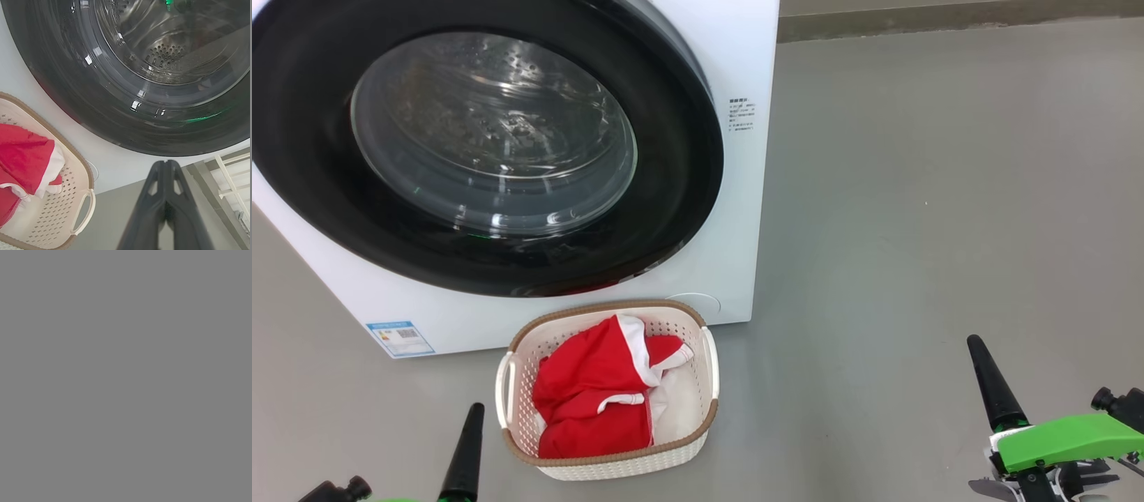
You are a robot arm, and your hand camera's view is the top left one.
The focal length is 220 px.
The camera's distance to the spot at (x=167, y=19) comes out to 0.40 metres.
Looking through the camera, the spot at (x=219, y=20) is about 0.36 metres away.
Relative to the camera, the door at pixel (x=169, y=123) sits at a depth of 0.43 metres.
Weighing the spot at (x=249, y=245) against the spot at (x=43, y=109) for camera distance, the nearer is the spot at (x=43, y=109).
The spot at (x=46, y=182) appears at a camera distance of 0.47 metres.
In the real scene, the spot at (x=43, y=109) and the door at pixel (x=169, y=123) are separated by 0.28 metres, point to point.
